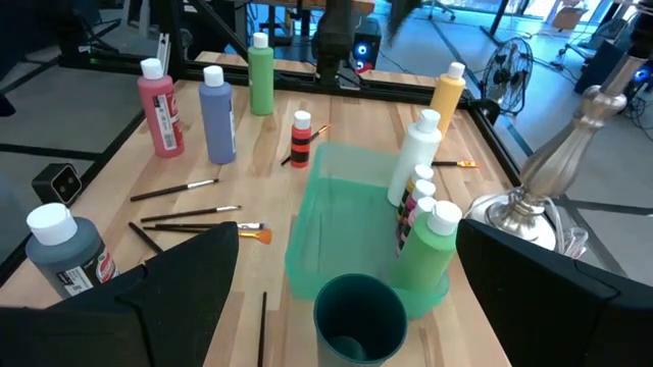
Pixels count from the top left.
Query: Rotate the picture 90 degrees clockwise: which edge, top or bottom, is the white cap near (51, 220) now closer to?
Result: top
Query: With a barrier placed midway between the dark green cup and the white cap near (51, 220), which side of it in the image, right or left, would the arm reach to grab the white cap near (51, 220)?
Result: left
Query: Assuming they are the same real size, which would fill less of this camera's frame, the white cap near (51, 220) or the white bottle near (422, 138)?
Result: the white bottle
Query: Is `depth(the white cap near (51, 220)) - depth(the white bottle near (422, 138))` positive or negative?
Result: negative
